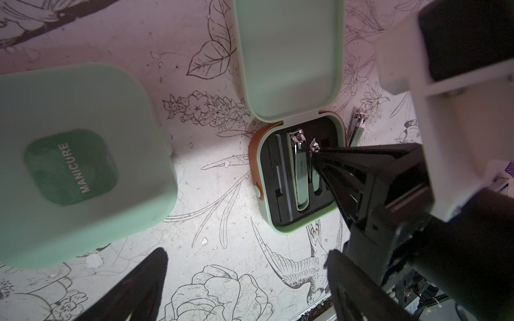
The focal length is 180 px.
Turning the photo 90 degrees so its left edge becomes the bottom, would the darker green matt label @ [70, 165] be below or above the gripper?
below
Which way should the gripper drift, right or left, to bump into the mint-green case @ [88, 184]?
left
